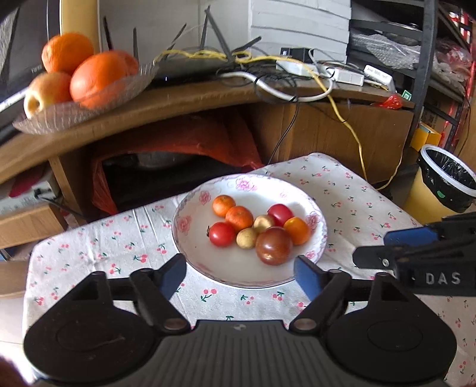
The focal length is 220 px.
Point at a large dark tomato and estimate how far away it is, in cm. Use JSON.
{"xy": [274, 246], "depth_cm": 21.8}
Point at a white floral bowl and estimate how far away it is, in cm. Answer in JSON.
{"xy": [193, 238], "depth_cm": 25.4}
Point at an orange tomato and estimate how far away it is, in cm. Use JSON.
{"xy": [297, 230], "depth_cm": 24.1}
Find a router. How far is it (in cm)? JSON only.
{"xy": [208, 62], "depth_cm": 38.3}
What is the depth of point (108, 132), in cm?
23.5
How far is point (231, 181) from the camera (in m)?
0.314
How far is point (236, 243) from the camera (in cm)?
25.5
